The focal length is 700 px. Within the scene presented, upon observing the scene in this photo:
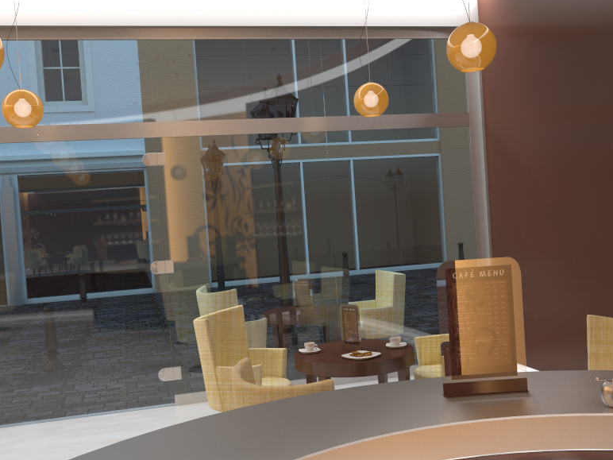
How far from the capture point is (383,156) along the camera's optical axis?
707cm

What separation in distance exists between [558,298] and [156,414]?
3718 millimetres

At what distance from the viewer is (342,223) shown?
22.8 feet

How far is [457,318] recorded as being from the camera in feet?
7.06

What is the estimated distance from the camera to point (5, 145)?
6189mm

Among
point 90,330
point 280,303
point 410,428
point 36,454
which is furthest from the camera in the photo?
point 280,303

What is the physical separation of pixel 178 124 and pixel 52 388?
2.65 metres

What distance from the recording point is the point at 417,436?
185 centimetres

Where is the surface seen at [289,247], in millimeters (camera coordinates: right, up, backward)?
(-165, -170, -6828)

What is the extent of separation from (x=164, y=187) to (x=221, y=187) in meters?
0.52

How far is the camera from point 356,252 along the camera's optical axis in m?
7.00

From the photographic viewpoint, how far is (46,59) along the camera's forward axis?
627 cm

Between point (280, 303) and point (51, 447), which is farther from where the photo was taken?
point (280, 303)

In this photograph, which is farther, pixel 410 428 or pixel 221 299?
pixel 221 299

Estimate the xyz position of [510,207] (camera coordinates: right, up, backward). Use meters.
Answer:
(1.98, 0.22, -6.87)

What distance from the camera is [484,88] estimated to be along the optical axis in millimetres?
7195

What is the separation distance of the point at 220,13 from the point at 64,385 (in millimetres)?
3683

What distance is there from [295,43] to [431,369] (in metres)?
3.40

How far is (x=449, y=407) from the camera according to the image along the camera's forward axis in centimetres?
203

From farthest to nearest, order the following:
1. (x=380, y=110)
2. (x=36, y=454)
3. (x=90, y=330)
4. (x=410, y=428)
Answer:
1. (x=90, y=330)
2. (x=380, y=110)
3. (x=36, y=454)
4. (x=410, y=428)

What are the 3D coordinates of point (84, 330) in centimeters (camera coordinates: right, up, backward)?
(-201, -91, -636)

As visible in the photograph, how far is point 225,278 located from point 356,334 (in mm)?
1940

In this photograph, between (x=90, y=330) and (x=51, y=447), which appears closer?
(x=51, y=447)
